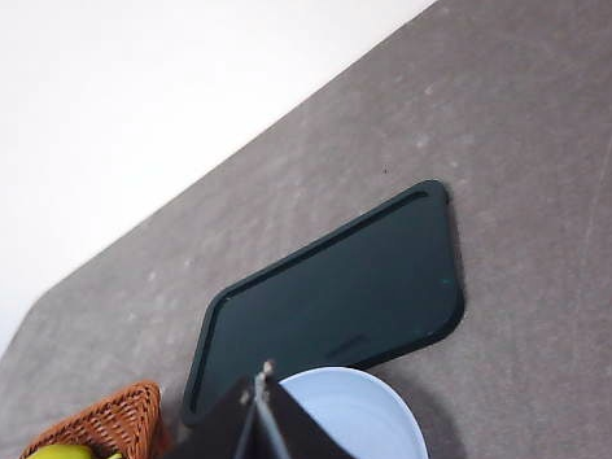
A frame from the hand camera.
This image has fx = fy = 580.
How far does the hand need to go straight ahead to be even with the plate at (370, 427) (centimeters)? 20.8
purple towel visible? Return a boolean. false
